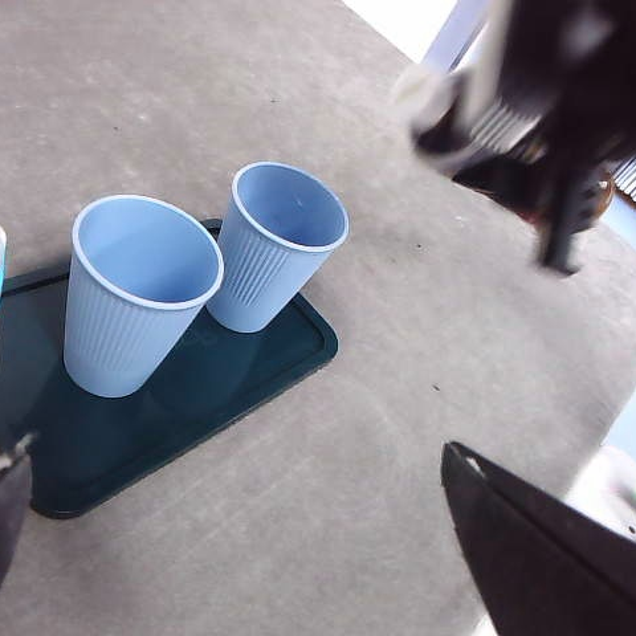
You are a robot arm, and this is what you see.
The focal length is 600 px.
Q: Measure how far the tray near [97, 444] is from the gripper's fingertips. Report lengths in cm.
A: 26.0 centimeters
